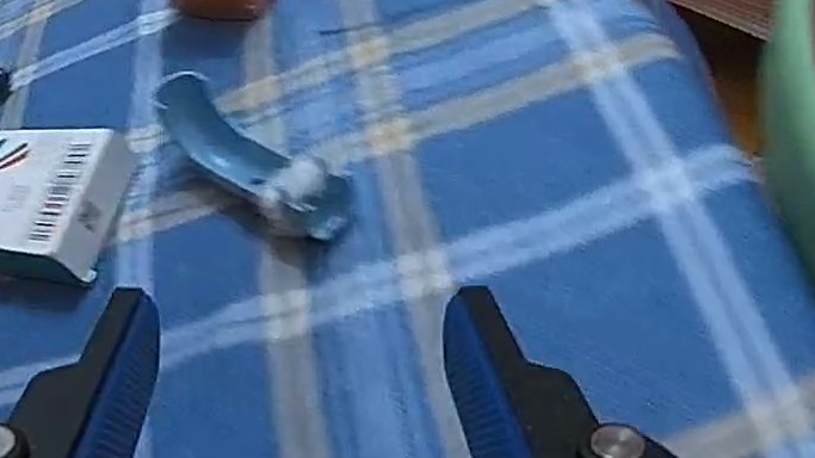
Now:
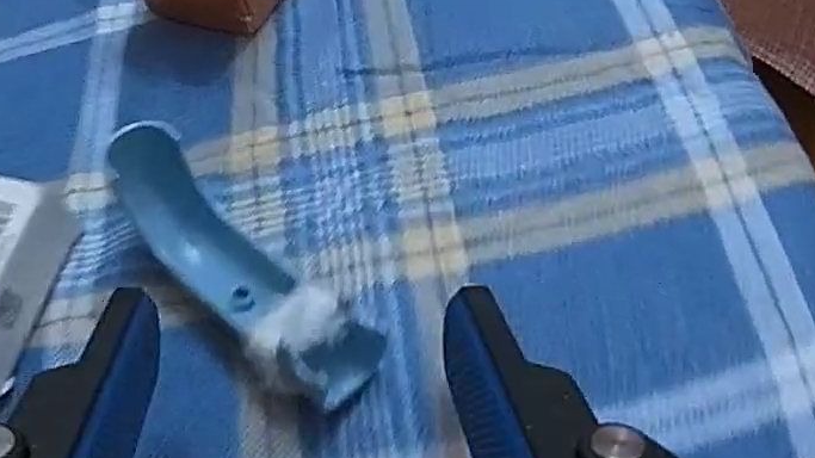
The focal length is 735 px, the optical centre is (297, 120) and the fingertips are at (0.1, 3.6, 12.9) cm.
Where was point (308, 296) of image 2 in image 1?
[301, 166]
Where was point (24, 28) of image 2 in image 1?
[81, 39]
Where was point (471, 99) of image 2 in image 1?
[415, 37]
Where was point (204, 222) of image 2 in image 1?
[229, 139]
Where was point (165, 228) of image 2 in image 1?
[202, 147]
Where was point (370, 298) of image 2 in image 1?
[346, 169]
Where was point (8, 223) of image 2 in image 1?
[87, 156]
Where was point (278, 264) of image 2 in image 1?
[282, 155]
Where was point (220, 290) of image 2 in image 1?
[241, 179]
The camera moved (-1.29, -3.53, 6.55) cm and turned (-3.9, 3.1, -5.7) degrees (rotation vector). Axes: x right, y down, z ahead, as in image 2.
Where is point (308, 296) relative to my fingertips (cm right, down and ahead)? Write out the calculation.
Same point in image 1: (301, 166)
Lens distortion: small
Without the rotation = (301, 166) rotated by (3.9, -3.1, 5.7) degrees = (259, 114)
Disparity in y = 114 - 296 = -182 px
Pixels from centre = 114 - 120 = -6 px
Depth = (focal length * move down - pixels from centre * move ahead) / disparity = (735 * (-3.53) - (-6) * 6.55) / (-182) = (-2594.55 - (-39.3)) / (-182) = -2555.25 / (-182) = 14.0 cm
Right of the camera = (x - centre x) * depth / focal length = (308 - 297) * 14.0 / 735 = 0.2 cm
Down from the camera = (y - centre y) * depth / focal length = (296 - 120) * 14.0 / 735 = 3.4 cm
From the fingertips = (right, down, depth) - fingertips = (0.2, 3.4, 14.0) - (0.1, 3.6, 12.9) = (0.1, -0.2, 1.1) cm
Between the fingers? maybe
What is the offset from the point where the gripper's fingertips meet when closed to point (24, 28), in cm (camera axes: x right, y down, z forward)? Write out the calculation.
Same point in image 1: (81, 39)
Lens distortion: small
Without the rotation = (81, 39) rotated by (3.9, -3.1, 5.7) degrees = (46, -38)
Disparity in y = -38 - 28 = -66 px
Pixels from centre = -38 - 120 = -158 px
Depth = (focal length * move down - pixels from centre * move ahead) / disparity = (735 * (-3.53) - (-158) * 6.55) / (-66) = (-2594.55 - (-1034.9)) / (-66) = -1559.65 / (-66) = 23.6 cm
Right of the camera: about -9.3 cm
Down from the camera: about -3.1 cm
From the fingertips = (right, down, depth) - fingertips = (-9.3, -3.1, 23.6) - (0.1, 3.6, 12.9) = (-9.4, -6.7, 10.7) cm
Between the fingers? no
